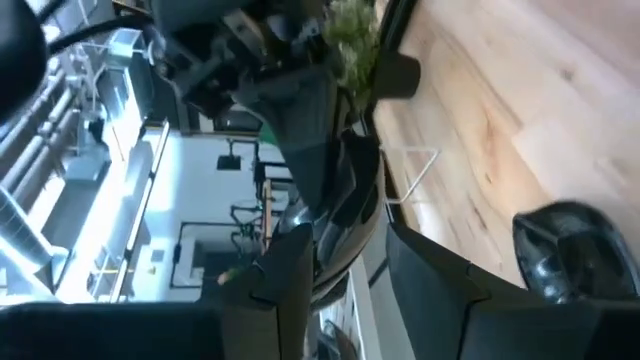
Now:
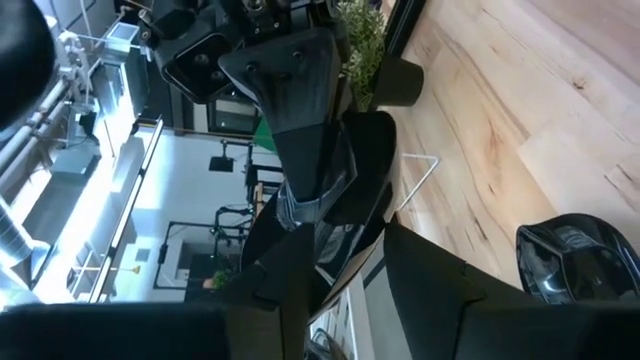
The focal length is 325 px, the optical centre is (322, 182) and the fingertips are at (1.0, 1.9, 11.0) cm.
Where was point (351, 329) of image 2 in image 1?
[357, 322]
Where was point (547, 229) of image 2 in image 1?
[542, 216]
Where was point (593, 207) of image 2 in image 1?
[583, 193]
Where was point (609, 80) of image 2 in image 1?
[595, 70]
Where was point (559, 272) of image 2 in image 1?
[554, 257]
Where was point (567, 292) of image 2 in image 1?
[563, 276]
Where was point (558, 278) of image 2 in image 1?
[552, 262]
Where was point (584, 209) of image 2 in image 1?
[575, 195]
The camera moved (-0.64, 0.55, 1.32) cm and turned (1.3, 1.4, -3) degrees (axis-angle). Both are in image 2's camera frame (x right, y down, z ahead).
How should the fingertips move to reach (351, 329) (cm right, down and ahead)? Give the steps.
Same point in image 1: (357, 322)
Lens distortion: small
Without the rotation = (357, 322) rotated by (-1.3, -1.4, 3) degrees = (342, 332)
Disparity in x = 342 - 351 = -9 px, too small to triangulate
Depth: about 26.1 cm
Right of the camera = (x - centre x) * depth / focal length = (351 - 322) * 26.1 / 325 = 2.3 cm
Down from the camera = (y - centre y) * depth / focal length = (329 - 182) * 26.1 / 325 = 11.8 cm
Offset = (right, down, depth) - fingertips = (2.3, 11.8, 26.1) - (1.0, 1.9, 11.0) = (1.3, 9.9, 15.1) cm
Would closing now pinch that exact spot? no
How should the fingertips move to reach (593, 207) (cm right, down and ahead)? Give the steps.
Same point in image 1: (583, 193)
Lens distortion: small
Without the rotation = (583, 193) rotated by (-1.3, -1.4, 3) degrees = (569, 213)
Disparity in x = 569 - 593 = -24 px
Pixels from centre = 569 - 322 = 247 px
Depth = (focal length * move right - pixels from centre * move ahead) / disparity = (325 * (-0.64) - 247 * 1.32) / (-24) = (-208 - 326.04) / (-24) = -534.04 / (-24) = 22.3 cm
Right of the camera: about 18.9 cm
Down from the camera: about 1.7 cm
Offset = (right, down, depth) - fingertips = (18.9, 1.7, 22.3) - (1.0, 1.9, 11.0) = (17.9, -0.2, 11.3) cm
Would closing now pinch that exact spot? no
